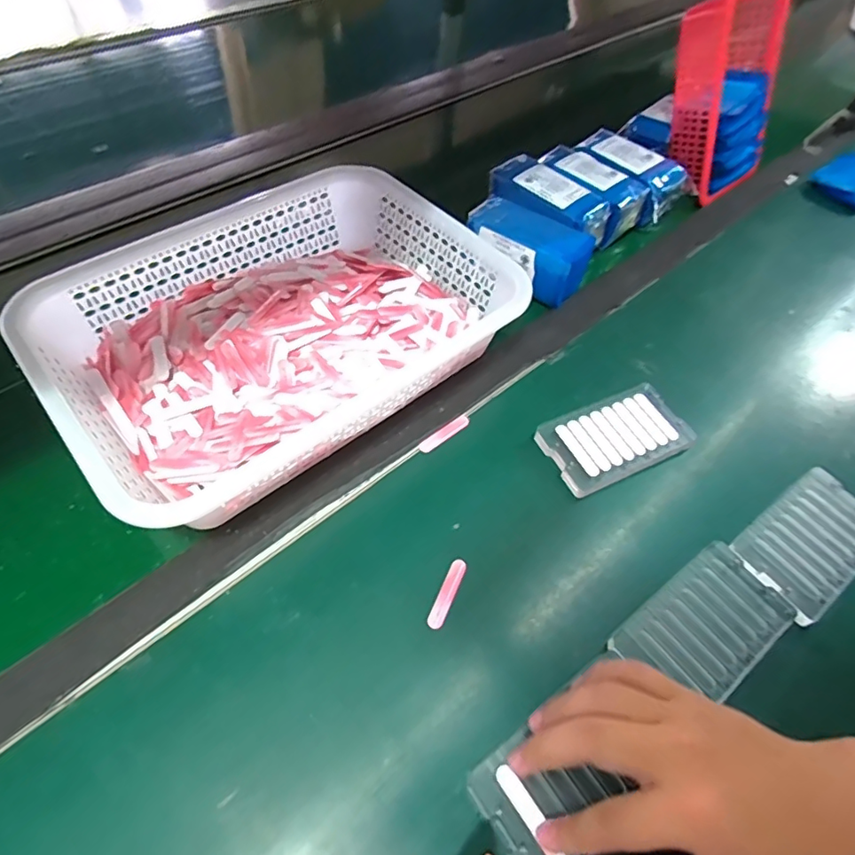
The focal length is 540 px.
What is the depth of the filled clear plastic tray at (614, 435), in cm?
45.1
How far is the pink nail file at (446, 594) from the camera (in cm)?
37.1
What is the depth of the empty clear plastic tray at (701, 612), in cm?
36.2
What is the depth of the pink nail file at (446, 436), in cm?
44.9
